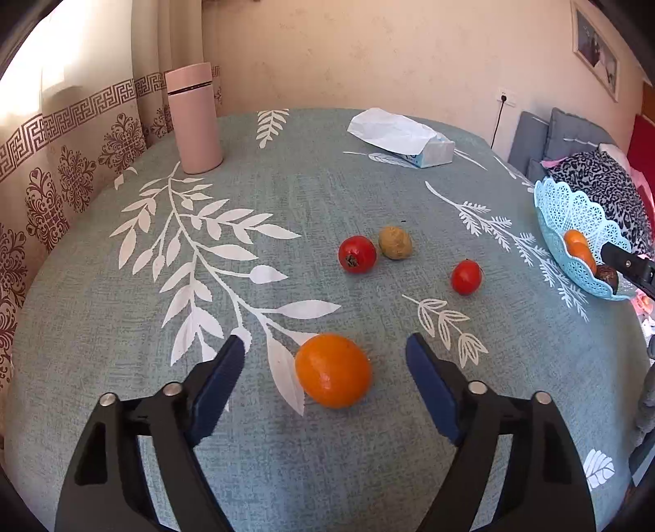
Taking depth into account, the pink tumbler at pixel column 189, row 89 and the orange at pixel column 333, row 370 are 34 centimeters apart.
The distance from the camera to the orange at pixel column 333, row 370 is 11 centimeters.
For the large tomato at pixel column 358, row 253 versus the tissue box at pixel column 437, row 152, the deeper object is the tissue box.
The z-distance from the camera to the pink tumbler is 22 centimeters.
